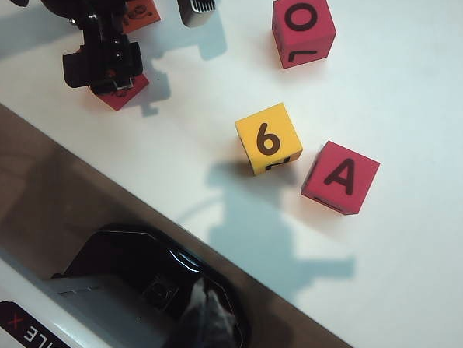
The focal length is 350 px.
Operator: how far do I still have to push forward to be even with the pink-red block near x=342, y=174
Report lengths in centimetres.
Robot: 20.9 cm
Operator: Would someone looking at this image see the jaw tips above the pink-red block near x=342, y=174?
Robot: No
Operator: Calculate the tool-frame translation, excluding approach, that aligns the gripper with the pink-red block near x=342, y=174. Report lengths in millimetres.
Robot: Right: 98 mm and down: 93 mm
